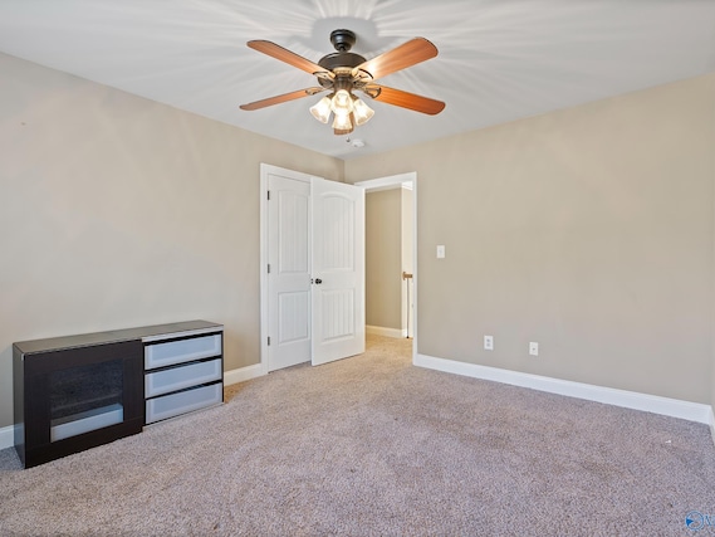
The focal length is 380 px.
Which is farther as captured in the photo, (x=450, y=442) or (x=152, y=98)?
(x=152, y=98)

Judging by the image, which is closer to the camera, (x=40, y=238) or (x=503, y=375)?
(x=40, y=238)

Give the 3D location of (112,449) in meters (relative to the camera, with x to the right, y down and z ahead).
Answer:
(-1.50, 1.11, 2.31)

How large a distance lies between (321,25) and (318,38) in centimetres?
13

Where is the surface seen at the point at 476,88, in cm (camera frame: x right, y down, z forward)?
(88, -132, 280)

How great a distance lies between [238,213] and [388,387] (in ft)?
7.12

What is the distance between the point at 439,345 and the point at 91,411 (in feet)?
9.95

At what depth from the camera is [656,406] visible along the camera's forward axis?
283 cm

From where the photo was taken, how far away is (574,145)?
3157 millimetres

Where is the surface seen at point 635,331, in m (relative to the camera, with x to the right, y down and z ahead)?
(2.12, 0.48, 2.92)

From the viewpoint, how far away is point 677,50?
91.0 inches

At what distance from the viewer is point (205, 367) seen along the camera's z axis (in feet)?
9.61

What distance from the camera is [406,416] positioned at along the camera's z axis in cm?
280

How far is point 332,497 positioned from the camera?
1843 millimetres

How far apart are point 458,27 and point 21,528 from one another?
3.16 m

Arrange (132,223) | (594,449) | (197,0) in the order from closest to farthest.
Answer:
(197,0) < (594,449) < (132,223)

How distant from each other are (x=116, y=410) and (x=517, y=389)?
3147 mm

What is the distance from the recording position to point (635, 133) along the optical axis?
2.88 meters

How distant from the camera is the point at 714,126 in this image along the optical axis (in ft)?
8.54

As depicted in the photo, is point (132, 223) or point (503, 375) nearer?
point (132, 223)

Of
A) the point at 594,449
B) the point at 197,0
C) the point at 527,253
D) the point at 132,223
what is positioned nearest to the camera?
the point at 197,0

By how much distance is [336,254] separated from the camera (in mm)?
4381

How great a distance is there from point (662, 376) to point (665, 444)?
2.11ft
